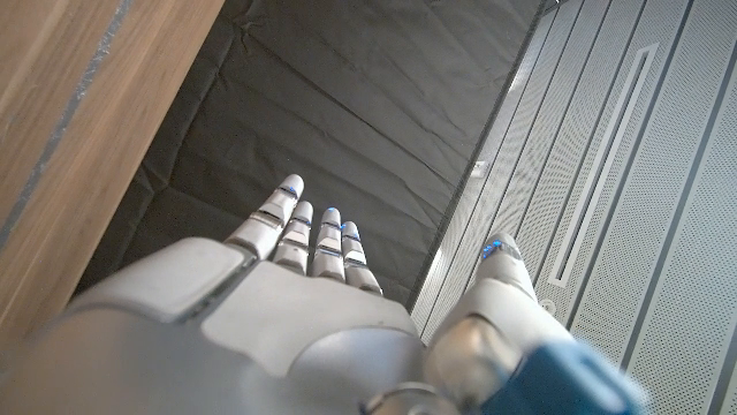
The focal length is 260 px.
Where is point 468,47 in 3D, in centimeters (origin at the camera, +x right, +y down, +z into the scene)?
(31.6, -51.7, 85.5)

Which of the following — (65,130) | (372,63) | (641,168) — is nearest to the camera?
(65,130)

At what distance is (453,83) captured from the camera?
850 mm

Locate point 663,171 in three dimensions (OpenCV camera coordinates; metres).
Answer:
(1.168, -0.169, 1.035)

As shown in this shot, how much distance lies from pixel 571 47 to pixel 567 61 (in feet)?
0.34

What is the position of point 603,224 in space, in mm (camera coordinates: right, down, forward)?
(1019, 30, 1136)

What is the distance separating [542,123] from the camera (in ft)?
5.42

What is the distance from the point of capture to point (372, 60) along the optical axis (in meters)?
0.75

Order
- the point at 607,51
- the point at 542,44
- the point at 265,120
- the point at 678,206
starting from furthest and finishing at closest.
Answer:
the point at 542,44 > the point at 607,51 > the point at 678,206 > the point at 265,120

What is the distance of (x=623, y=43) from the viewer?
140.3 cm

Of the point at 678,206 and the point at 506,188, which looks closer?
the point at 678,206

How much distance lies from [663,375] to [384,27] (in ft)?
4.38

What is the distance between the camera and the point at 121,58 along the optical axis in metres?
0.40

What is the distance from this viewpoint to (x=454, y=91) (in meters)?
0.85

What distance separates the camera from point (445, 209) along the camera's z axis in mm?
886

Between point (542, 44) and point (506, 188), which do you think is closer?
point (506, 188)

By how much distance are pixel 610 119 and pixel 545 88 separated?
583mm

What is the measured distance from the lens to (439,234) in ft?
2.92

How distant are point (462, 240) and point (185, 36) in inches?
68.43

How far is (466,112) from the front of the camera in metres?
0.88

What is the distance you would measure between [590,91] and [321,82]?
5.213 feet

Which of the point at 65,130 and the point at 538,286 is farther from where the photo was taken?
the point at 538,286

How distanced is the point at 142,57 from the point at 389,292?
76.7 centimetres
